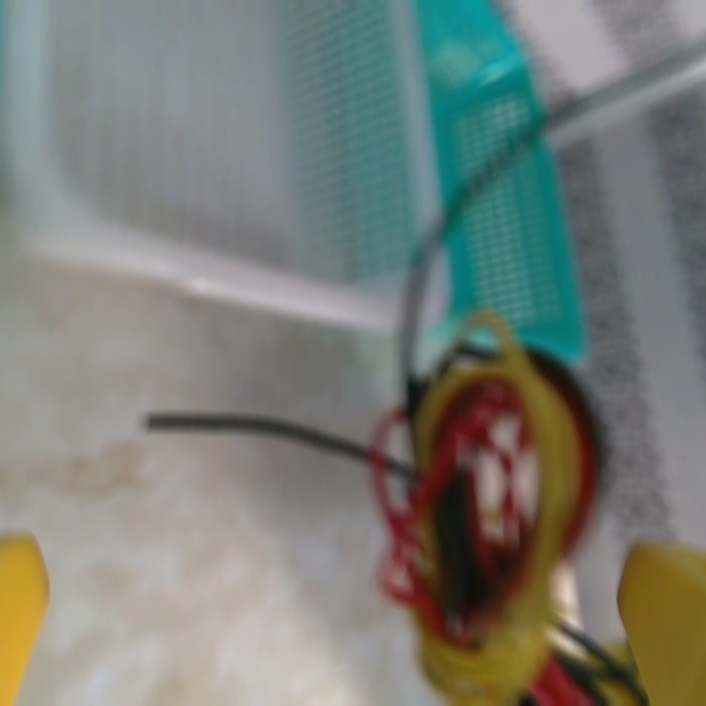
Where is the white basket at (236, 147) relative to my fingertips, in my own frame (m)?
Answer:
left: 0.065; up: 0.028; forward: 0.347
